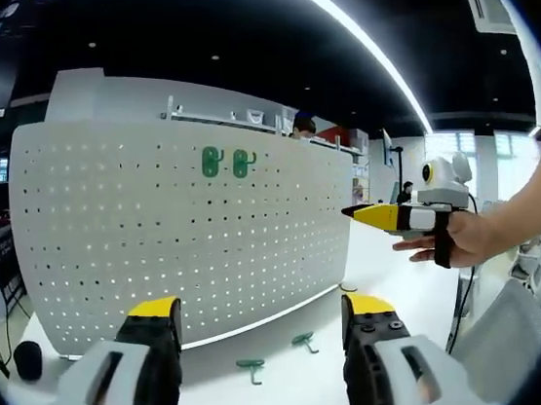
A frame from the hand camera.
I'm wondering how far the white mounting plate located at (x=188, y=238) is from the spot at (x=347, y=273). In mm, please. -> 548
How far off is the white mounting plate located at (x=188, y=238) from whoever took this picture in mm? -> 275
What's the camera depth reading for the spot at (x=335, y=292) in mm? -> 507
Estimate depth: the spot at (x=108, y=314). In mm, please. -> 197
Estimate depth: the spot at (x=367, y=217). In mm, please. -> 191
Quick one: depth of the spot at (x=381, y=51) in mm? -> 1597
